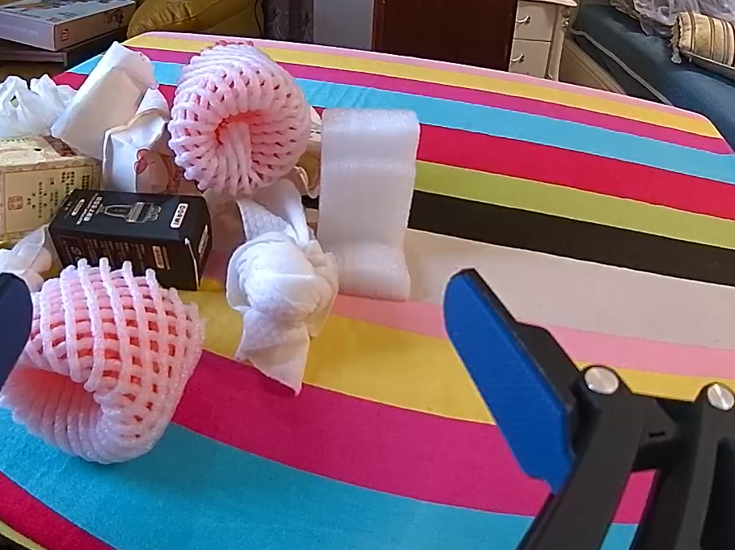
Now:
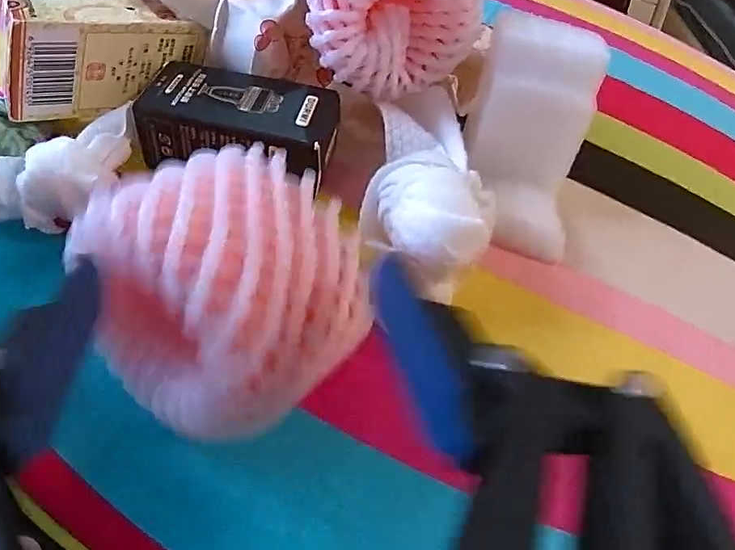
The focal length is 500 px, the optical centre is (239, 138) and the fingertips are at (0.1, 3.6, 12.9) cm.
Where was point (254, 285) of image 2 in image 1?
[127, 353]
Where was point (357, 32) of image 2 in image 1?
[208, 149]
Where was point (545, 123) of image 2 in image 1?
[370, 193]
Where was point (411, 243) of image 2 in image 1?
[260, 301]
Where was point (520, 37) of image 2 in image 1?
[337, 130]
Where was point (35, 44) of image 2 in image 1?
out of view
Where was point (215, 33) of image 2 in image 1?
[105, 163]
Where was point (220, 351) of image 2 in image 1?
[111, 402]
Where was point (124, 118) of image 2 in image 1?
[42, 235]
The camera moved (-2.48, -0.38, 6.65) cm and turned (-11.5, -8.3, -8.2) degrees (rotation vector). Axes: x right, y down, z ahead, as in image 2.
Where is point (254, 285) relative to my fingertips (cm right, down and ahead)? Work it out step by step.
In image 1: (127, 353)
Lens distortion: too large to triangulate
Estimated depth ≈ 11.2 cm
Right of the camera = (x - centre x) × depth / focal length = (254 - 239) × 11.2 / 500 = 0.3 cm
Down from the camera = (y - centre y) × depth / focal length = (285 - 138) × 11.2 / 500 = 3.3 cm
Offset = (right, down, depth) - fingertips = (0.3, 3.3, 11.2) - (0.1, 3.6, 12.9) = (0.2, -0.3, -1.7) cm
Between the fingers? yes
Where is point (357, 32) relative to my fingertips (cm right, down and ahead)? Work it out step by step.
In image 1: (208, 149)
Lens distortion: too large to triangulate
Estimated depth ≈ 20.2 cm
Right of the camera ≈ 4.9 cm
Down from the camera ≈ -4.4 cm
Offset = (right, down, depth) - fingertips = (4.9, -4.4, 20.2) - (0.1, 3.6, 12.9) = (4.8, -8.0, 7.3) cm
Between the fingers? no
